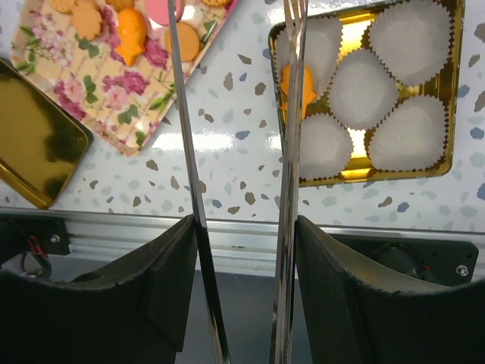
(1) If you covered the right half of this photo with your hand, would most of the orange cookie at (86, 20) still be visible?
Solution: Yes.
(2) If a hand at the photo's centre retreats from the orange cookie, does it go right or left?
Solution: Right.
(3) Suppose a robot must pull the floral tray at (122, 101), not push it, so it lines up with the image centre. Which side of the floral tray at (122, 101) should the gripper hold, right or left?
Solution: Right.
